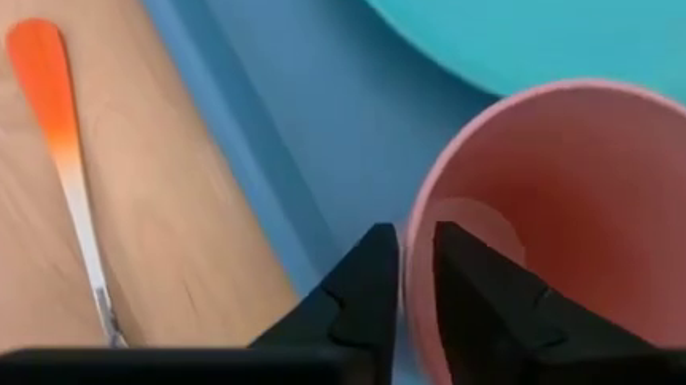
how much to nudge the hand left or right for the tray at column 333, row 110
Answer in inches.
0.9 inches left.

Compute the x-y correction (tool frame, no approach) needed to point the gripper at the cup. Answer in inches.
1.9 inches right, then 0.2 inches up.

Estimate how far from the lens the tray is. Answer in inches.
8.0 inches.

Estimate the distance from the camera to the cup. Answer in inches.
5.2 inches.

